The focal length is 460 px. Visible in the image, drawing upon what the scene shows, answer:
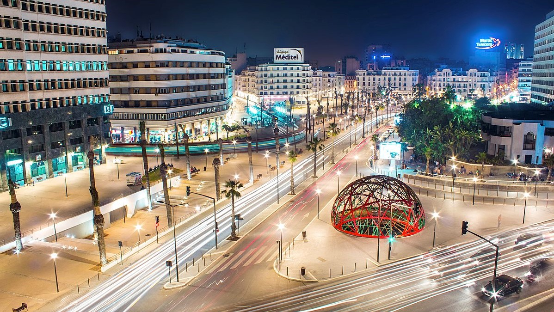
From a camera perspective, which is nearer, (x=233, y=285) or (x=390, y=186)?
(x=233, y=285)

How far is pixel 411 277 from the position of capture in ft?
136

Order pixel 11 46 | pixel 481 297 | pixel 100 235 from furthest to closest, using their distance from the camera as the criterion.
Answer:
1. pixel 11 46
2. pixel 100 235
3. pixel 481 297

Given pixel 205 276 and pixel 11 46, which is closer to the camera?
pixel 205 276

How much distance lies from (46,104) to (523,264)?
68477mm

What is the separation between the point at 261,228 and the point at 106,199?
22.0 m

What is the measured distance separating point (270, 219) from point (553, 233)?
32.5 m

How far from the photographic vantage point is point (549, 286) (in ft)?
128

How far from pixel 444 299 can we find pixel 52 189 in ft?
183

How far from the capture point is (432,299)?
37375 mm

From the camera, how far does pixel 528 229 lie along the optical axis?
174 ft

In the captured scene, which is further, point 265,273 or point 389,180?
point 389,180

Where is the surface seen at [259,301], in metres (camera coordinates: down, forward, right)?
(11.84, 37.69, -1.45)

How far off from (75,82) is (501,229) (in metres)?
67.9

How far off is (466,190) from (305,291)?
40.8 metres

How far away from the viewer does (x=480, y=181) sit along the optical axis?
72.0 meters

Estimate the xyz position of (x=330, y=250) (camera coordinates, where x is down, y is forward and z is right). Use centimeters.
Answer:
(982, 4812, 556)

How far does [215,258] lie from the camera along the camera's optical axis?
1854 inches

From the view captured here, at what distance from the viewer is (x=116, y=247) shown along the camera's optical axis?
52031mm

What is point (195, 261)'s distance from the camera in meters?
46.5

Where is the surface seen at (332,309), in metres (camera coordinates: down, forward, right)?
(12.04, 36.16, 4.32)

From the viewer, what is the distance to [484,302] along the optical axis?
36.7 m

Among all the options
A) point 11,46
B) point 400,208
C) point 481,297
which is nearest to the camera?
point 481,297
